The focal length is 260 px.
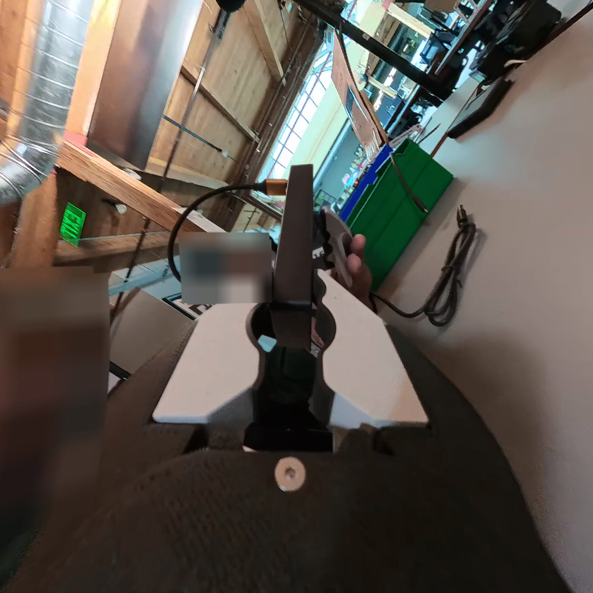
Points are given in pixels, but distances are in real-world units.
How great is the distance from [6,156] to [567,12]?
2486 millimetres

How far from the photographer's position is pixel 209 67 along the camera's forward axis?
3604 mm

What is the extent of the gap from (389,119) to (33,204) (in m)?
5.33

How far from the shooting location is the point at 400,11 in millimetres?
4450

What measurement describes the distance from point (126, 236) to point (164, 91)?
2.75m

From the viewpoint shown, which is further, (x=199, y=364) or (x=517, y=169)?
(x=517, y=169)

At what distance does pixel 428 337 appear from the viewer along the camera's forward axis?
258mm

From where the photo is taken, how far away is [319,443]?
16.83 inches

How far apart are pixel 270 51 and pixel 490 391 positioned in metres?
6.05

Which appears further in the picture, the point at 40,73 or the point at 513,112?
the point at 40,73

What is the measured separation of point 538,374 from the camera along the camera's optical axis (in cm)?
14.7

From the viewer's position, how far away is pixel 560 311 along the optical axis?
154mm

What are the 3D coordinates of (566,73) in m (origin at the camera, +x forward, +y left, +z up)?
(0.294, -0.299, 0.248)

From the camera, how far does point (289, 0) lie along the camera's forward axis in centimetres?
433.4

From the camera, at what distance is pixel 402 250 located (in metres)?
0.46

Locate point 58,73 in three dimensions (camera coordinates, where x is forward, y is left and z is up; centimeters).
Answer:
(149.3, 140.3, 131.1)

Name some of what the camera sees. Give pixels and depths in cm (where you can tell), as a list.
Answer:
- pale grey table (538, 216): 21.3 cm
- green bin (400, 204): 43.8 cm
- coiled dark cable (452, 271)

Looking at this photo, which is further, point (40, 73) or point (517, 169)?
point (40, 73)
